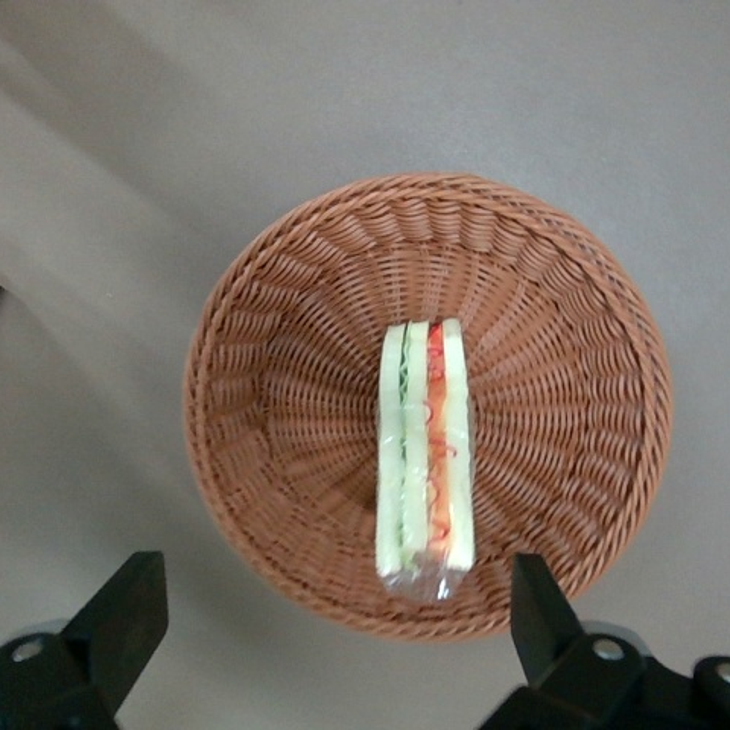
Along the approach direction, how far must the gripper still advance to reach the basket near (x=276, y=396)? About 24.6 cm.
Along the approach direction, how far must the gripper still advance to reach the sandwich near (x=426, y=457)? About 15.5 cm.
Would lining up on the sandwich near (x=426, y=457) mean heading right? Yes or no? Yes.
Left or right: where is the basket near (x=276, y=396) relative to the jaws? Left.
